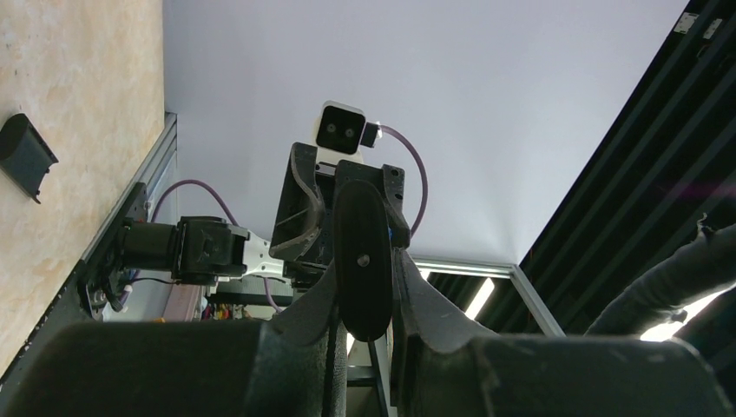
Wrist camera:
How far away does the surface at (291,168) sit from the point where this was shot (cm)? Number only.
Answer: 31.9
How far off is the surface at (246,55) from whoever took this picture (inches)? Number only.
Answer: 25.9
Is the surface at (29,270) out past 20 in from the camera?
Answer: no
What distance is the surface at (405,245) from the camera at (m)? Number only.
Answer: 0.249
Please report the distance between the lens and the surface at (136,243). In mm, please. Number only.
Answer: 463
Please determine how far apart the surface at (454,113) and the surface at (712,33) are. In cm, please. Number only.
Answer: 187.8
